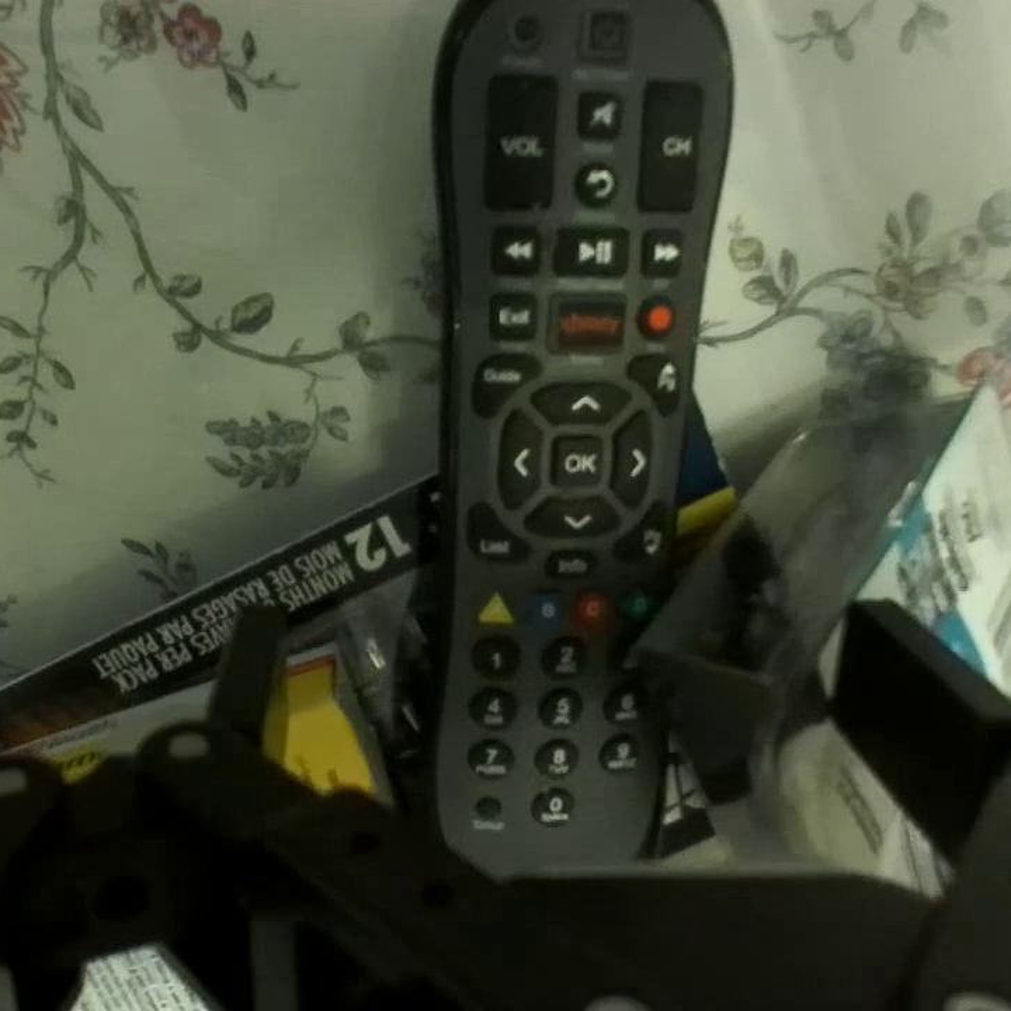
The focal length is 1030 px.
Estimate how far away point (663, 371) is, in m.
0.19
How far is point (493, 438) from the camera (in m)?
0.19
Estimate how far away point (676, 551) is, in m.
0.20
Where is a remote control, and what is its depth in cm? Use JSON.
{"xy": [583, 82], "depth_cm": 17.1}
